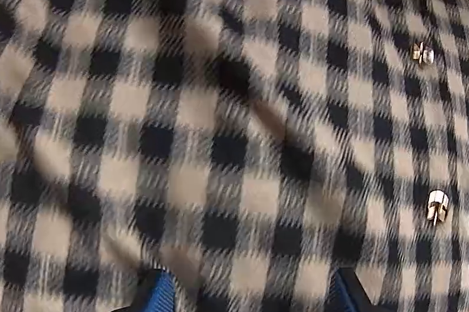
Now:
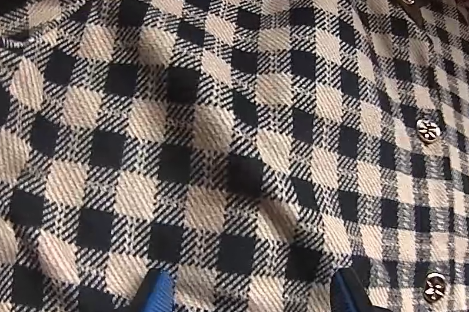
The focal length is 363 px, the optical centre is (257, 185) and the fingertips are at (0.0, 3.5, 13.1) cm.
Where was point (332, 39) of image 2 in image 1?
out of view
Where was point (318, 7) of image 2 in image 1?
out of view
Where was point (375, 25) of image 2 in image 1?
out of view
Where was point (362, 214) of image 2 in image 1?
[354, 129]
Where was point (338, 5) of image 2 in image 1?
out of view
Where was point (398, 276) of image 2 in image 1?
[395, 191]
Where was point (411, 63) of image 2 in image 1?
out of view
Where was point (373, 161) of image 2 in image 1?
[364, 81]
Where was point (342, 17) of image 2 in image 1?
out of view
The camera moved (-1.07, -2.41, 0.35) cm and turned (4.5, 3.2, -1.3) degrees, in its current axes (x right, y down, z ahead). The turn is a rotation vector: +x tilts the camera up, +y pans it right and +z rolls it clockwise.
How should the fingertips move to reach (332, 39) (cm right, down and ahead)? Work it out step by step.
In image 1: out of view, so can't triangulate
Depth by eye ≈ 14.8 cm
Right of the camera ≈ 3.3 cm
Down from the camera ≈ -6.4 cm
Offset = (right, down, depth) − fingertips = (3.3, -6.4, 14.8) − (0.0, 3.5, 13.1) = (3.3, -9.9, 1.7) cm
Between the fingers? no
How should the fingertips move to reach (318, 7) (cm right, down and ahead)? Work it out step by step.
In image 1: out of view, so can't triangulate
Depth by eye ≈ 14.9 cm
Right of the camera ≈ 2.8 cm
Down from the camera ≈ -8.1 cm
Offset = (right, down, depth) − fingertips = (2.8, -8.1, 14.9) − (0.0, 3.5, 13.1) = (2.8, -11.6, 1.8) cm
Between the fingers? no
